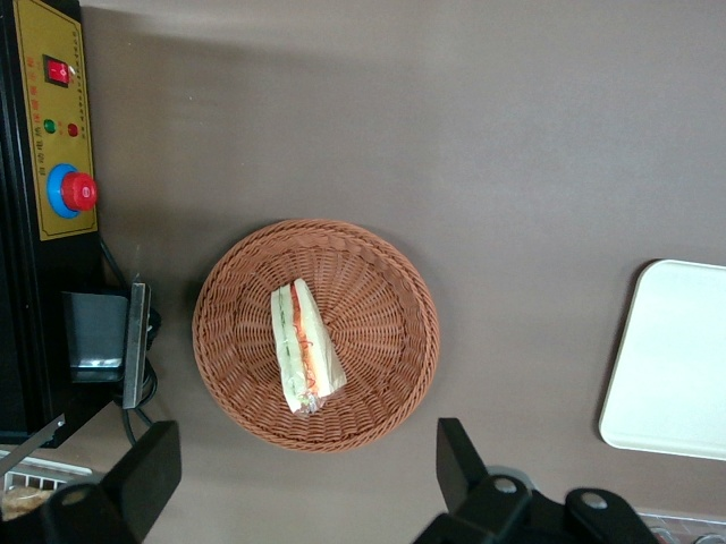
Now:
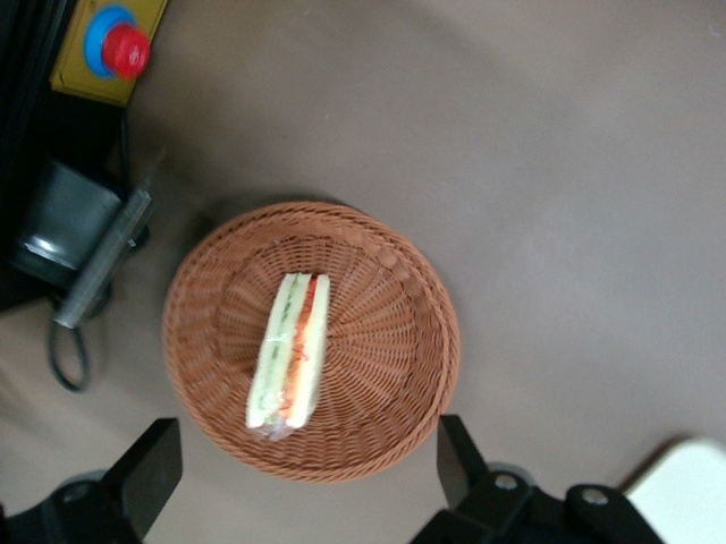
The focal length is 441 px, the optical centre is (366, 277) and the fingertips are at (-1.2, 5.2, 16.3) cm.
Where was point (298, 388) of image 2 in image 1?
[314, 366]
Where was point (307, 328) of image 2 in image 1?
[302, 321]
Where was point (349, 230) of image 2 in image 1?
[298, 236]
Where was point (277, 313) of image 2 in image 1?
[277, 323]
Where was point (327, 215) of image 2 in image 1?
[275, 233]
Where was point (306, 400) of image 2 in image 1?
[325, 373]
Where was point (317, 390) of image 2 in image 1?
[337, 367]
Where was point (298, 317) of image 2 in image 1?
[293, 318]
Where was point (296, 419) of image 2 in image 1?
[324, 390]
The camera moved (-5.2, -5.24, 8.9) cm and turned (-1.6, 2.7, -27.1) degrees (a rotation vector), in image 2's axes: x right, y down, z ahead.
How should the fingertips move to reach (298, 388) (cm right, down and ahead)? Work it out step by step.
Match in image 1: (314, 366)
Lens distortion: small
Without the rotation = (314, 366) rotated by (1.6, -2.7, 27.1) degrees = (262, 316)
Parallax in y = 316 - 388 = -72 px
Pixels from centre = 316 - 277 = 39 px
Depth = (focal length * move down - pixels from centre * move ahead) / parallax = (441 * (-5.24) - 39 * 8.9) / (-72) = (-2310.84 - 347.1) / (-72) = -2657.94 / (-72) = 36.9 cm
Right of the camera = (x - centre x) * depth / focal length = (298 - 366) * 36.9 / 441 = -5.7 cm
Down from the camera = (y - centre y) * depth / focal length = (388 - 277) * 36.9 / 441 = 9.3 cm
Offset = (right, down, depth) - fingertips = (-5.7, 9.3, 36.9) - (-1.2, 5.2, 16.3) = (-4.5, 4.1, 20.6) cm
Is that point where the fingertips would close? no
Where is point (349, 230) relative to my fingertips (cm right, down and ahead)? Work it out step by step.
Match in image 1: (298, 236)
Lens distortion: small
Without the rotation = (298, 236) rotated by (1.6, -2.7, 27.1) degrees = (306, 192)
Parallax in x = 306 - 349 = -43 px
Pixels from centre = 306 - 366 = -60 px
Depth = (focal length * move right - pixels from centre * move ahead) / parallax = (441 * (-5.2) - (-60) * 8.9) / (-43) = (-2293.2 - (-534)) / (-43) = -1759.2 / (-43) = 40.9 cm
Right of the camera = (x - centre x) * depth / focal length = (349 - 366) * 40.9 / 441 = -1.6 cm
Down from the camera = (y - centre y) * depth / focal length = (230 - 277) * 40.9 / 441 = -4.4 cm
Offset = (right, down, depth) - fingertips = (-1.6, -4.4, 40.9) - (-1.2, 5.2, 16.3) = (-0.4, -9.6, 24.6) cm
Is that point where the fingertips would close? no
